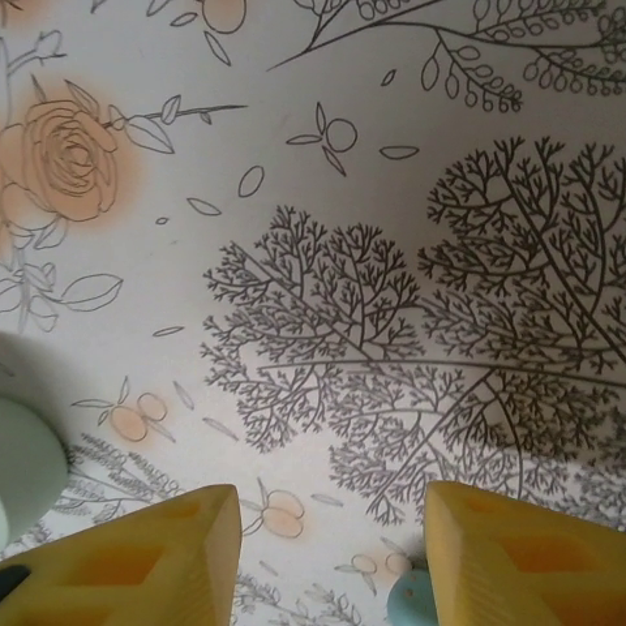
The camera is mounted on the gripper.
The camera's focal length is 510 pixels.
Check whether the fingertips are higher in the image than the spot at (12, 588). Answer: Yes.
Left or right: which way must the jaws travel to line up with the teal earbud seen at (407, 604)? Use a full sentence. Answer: Compared with the jaws, the teal earbud seen at (407, 604) is off to the right.
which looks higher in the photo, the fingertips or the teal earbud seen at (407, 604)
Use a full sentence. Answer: In the photo, the fingertips appear higher than the teal earbud seen at (407, 604).
